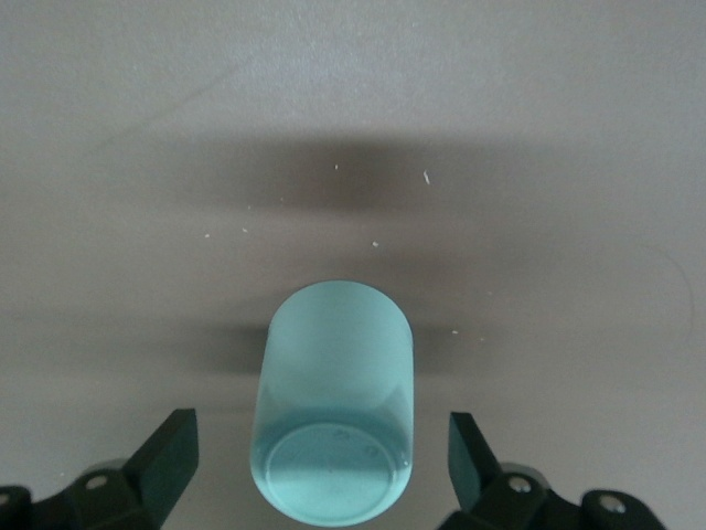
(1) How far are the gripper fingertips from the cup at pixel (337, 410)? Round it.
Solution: 0.03 m
